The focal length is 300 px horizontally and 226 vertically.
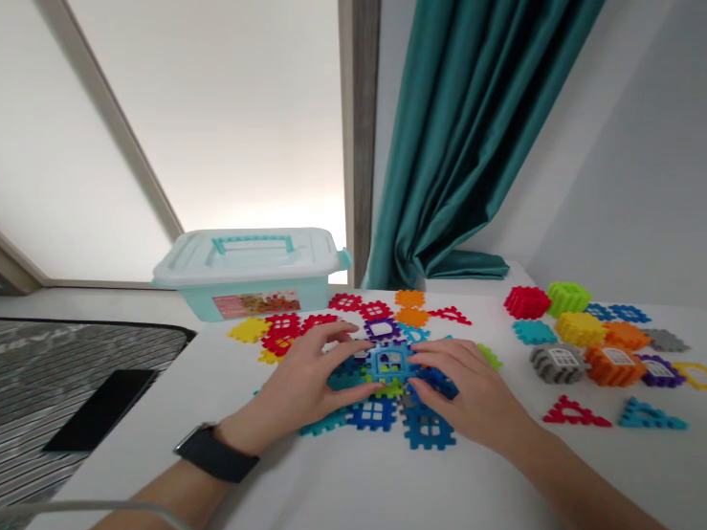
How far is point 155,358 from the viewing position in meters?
0.647

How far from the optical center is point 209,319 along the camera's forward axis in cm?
48.9

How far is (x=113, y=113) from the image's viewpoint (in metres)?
0.973

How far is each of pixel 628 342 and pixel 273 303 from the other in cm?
53.6

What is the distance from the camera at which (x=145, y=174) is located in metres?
1.147

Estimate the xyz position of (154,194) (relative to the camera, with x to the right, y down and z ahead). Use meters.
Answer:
(-0.732, -0.350, 1.211)

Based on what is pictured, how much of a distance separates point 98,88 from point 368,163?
795mm

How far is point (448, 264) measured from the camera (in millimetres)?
1096

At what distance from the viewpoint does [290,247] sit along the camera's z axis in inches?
19.16

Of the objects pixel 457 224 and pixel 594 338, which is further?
pixel 457 224

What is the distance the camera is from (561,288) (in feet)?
1.547

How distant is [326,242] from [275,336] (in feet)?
0.688

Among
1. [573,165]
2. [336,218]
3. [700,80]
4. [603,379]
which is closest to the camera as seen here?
[603,379]

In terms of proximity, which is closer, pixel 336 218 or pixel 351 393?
pixel 351 393

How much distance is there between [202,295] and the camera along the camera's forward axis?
1.463 feet

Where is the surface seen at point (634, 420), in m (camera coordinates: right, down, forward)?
(0.328, 0.241, 0.312)

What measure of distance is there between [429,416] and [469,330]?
0.604ft

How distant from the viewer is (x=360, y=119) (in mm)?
854

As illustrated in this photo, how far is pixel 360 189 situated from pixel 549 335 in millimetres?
797

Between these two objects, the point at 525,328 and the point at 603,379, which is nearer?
the point at 603,379

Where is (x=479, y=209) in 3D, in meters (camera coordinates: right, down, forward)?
(0.386, -0.224, 0.870)

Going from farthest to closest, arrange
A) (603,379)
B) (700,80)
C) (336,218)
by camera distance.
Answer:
(336,218) → (700,80) → (603,379)

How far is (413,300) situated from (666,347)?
401 millimetres
